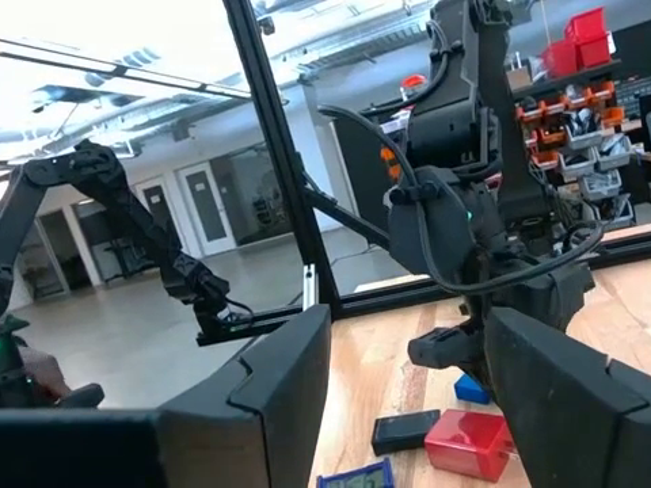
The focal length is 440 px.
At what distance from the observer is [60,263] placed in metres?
5.457

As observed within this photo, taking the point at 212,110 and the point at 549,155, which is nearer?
the point at 549,155

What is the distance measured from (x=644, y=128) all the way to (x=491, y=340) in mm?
2310

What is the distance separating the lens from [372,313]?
73.1 cm

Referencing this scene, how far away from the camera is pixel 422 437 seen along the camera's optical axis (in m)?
0.360

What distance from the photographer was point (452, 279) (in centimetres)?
29.9

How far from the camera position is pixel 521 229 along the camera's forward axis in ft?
2.118

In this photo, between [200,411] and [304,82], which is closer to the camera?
[200,411]

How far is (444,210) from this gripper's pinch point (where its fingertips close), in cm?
20.3

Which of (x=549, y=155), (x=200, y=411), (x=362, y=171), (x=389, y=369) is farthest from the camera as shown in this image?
(x=362, y=171)

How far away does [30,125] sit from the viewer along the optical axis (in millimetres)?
4721

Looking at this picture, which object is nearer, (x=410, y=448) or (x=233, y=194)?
(x=410, y=448)

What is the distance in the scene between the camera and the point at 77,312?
5.330 meters

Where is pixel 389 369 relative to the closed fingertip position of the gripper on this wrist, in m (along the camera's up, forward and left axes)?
(-0.133, 0.415, -0.059)

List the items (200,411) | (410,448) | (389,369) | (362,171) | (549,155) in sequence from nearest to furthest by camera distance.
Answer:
(200,411) → (410,448) → (389,369) → (549,155) → (362,171)

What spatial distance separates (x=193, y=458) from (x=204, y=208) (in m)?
5.605

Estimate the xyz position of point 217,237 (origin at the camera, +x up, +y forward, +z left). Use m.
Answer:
(0.075, 5.475, 1.303)

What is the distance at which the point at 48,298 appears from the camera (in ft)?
18.576

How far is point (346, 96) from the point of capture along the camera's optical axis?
5.096 m

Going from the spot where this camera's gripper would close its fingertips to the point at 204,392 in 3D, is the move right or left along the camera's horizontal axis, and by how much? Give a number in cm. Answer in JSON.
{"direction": "left", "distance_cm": 3.7}

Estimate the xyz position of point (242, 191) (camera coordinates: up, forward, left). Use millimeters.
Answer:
(631, 5375, 991)

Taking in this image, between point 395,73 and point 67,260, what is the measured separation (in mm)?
4460

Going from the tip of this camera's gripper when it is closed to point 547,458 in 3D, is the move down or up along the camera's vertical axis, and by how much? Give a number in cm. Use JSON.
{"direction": "down", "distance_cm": 1.9}

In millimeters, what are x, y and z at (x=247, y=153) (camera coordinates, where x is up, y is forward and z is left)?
(1076, 5306, 915)

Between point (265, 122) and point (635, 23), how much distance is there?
476.0cm

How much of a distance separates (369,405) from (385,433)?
80 mm

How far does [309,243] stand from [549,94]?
1.809 metres
